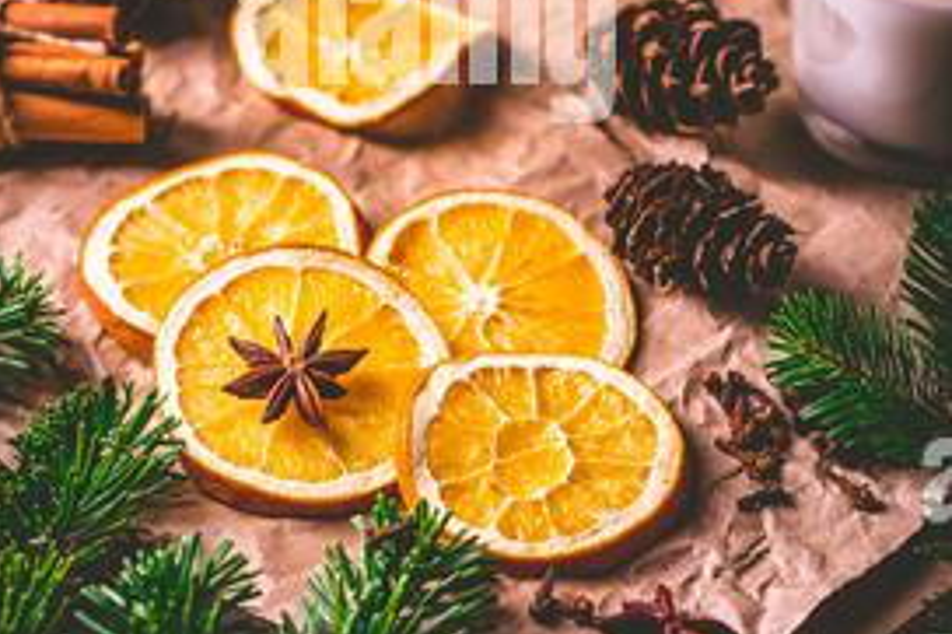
d(the dried orange slice at (246, 404), the surface at (859, 124)) ... 0.16 m
real distance the surface at (341, 313) to the surface at (782, 131) ... 0.13 m
the dried orange slice at (246, 404) depth ... 0.67 m
the surface at (782, 131) distance from viewpoint ... 0.75 m
